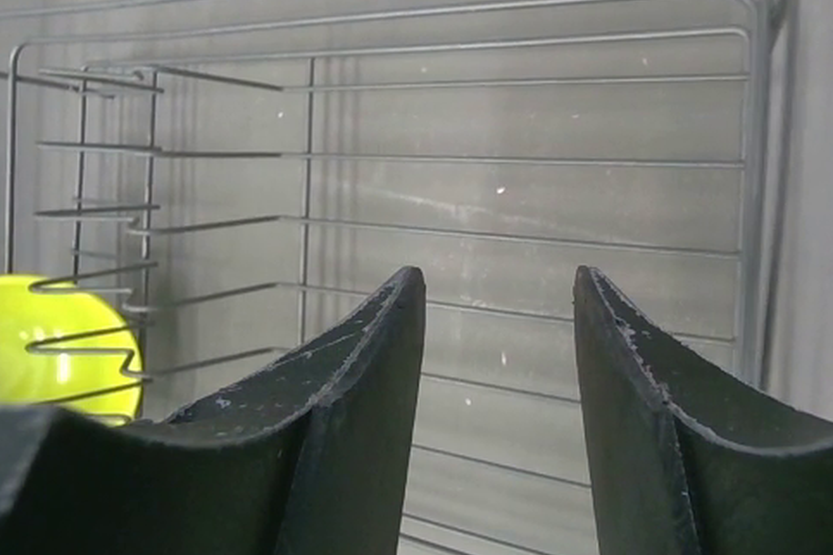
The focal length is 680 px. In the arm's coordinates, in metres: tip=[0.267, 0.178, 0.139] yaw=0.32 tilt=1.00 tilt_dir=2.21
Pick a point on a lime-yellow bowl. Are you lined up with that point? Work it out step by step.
Lime-yellow bowl: pixel (33, 340)
Spot straight below the gripper: (643, 258)
Gap right in the image ≈ -0.291 m
Gap up in the image ≈ -0.047 m
Image right, in the arm's axes = (cos(yaw), sin(yaw)) = (cos(0.32), sin(0.32)) = (0.949, 0.315)
Image up, in the arm's axes = (-sin(yaw), cos(yaw)) = (-0.315, 0.949)
Move = gap right * image right + gap up * image up = -0.291 * (0.949, 0.315) + (-0.047) * (-0.315, 0.949) = (-0.261, -0.136) m
Target = tip + move = (0.267, 0.178) + (-0.261, -0.136) = (0.006, 0.042) m
Length of the move = sqrt((-0.261)^2 + (-0.136)^2) = 0.294 m
Lined up (within 0.02 m)? 0.294 >= 0.02, so no
